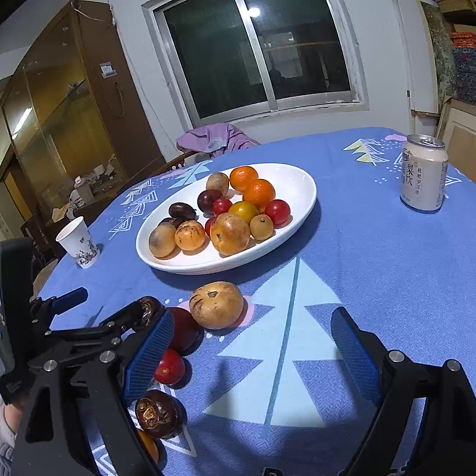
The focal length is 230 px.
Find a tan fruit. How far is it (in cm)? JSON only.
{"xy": [216, 304], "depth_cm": 17.6}
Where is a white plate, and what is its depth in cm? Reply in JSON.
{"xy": [295, 187], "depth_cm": 31.0}
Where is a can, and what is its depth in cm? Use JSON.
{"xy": [426, 157], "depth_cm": 18.7}
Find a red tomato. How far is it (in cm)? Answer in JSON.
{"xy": [169, 371], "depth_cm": 14.5}
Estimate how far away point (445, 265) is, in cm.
16.6
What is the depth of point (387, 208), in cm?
25.6
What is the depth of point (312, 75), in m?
1.06
